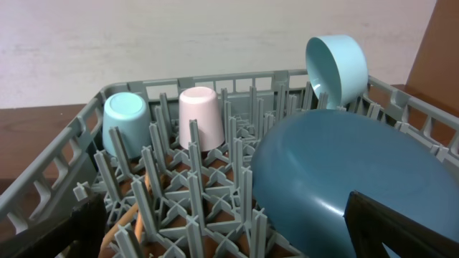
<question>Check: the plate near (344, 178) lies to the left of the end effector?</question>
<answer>no</answer>
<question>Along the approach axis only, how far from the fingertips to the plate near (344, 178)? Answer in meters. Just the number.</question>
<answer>0.086</answer>
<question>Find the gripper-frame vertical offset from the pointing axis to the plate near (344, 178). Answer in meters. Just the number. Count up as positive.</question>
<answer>-0.047</answer>
